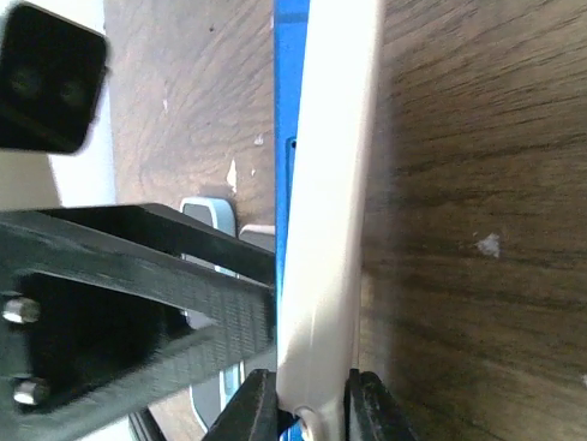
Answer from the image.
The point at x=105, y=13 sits 68.3 centimetres from the camera.
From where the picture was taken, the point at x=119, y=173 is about 65.7 centimetres away.
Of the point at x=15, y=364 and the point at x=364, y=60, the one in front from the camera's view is the point at x=364, y=60.
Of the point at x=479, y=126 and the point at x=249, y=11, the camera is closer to the point at x=479, y=126.
